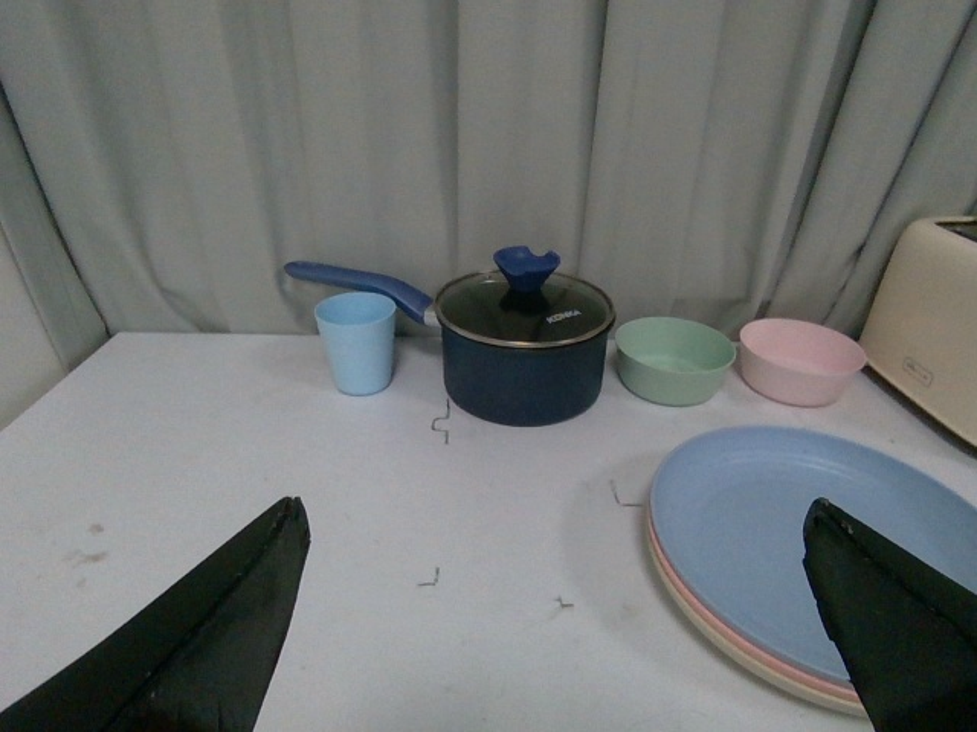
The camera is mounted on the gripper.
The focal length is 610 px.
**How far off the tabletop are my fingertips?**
25.5 cm

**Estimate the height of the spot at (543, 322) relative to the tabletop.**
9.9 cm

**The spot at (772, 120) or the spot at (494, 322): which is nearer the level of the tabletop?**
the spot at (494, 322)

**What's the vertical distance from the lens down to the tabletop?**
32.4 cm

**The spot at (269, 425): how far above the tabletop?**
0.0 cm

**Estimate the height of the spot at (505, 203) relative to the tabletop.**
16.9 cm

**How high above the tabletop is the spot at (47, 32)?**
31.7 cm

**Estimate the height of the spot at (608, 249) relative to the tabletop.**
12.2 cm

